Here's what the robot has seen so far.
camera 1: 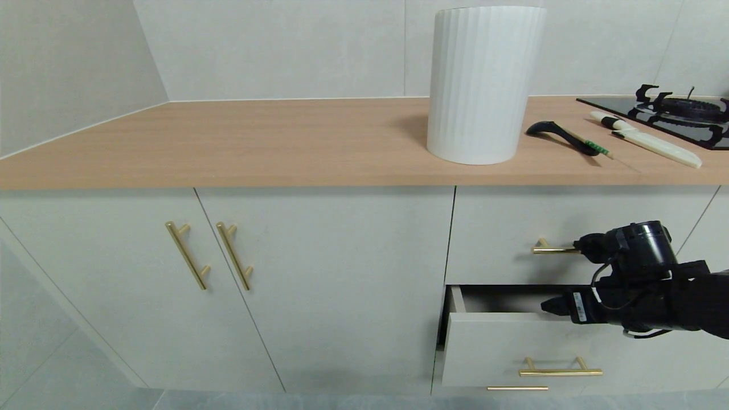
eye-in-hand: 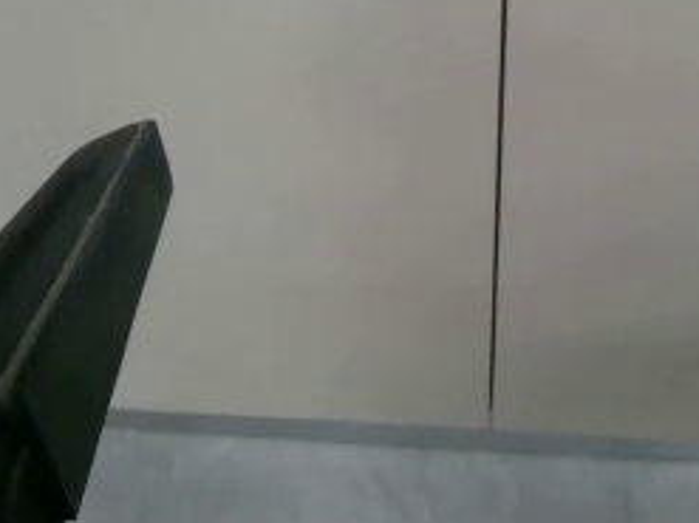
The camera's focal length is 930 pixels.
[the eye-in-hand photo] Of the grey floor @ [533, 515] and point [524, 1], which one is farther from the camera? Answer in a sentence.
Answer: Of point [524, 1] and the grey floor @ [533, 515], the more distant from the viewpoint is the grey floor @ [533, 515].
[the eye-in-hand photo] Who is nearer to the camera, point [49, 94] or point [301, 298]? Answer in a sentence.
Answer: Between point [49, 94] and point [301, 298], the one more in the foreground is point [49, 94].
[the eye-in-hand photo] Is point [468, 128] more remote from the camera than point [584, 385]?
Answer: Nope.
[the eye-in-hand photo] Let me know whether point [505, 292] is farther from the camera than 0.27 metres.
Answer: Yep.
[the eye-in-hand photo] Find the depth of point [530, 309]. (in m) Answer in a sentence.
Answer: Point [530, 309] lies at roughly 0.594 metres from the camera.
